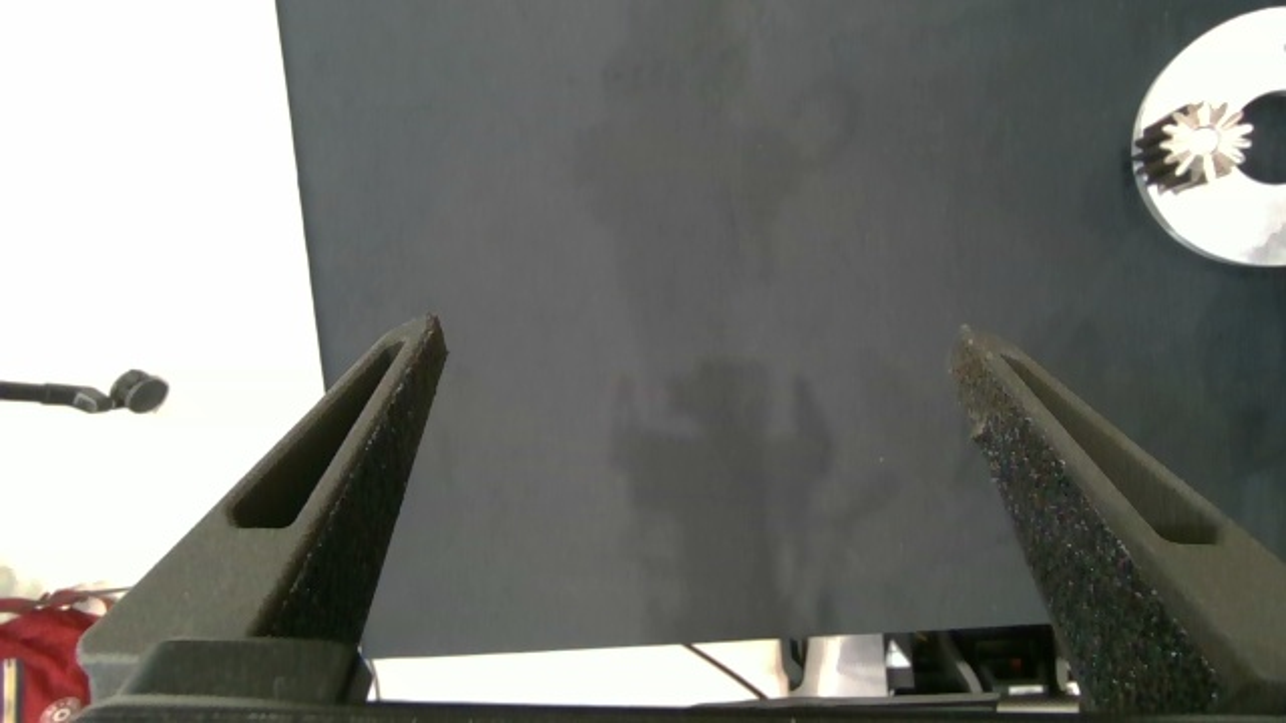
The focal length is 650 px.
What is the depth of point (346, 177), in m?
0.43
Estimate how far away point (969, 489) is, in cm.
39.6
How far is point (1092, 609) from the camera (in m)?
0.08
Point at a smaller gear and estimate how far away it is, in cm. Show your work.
Position in the image: (1194, 141)
Endpoints: (1176, 111), (1211, 181)
Span in the image = √((1211 - 1176)² + (181 - 111)²) = 78 px
True span ≈ 4.3 cm
Depth = focal length · true span / span in the image = 650 · 4.3 / 78 = 35.8 cm
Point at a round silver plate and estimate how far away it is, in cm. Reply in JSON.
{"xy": [1226, 217], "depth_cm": 36.8}
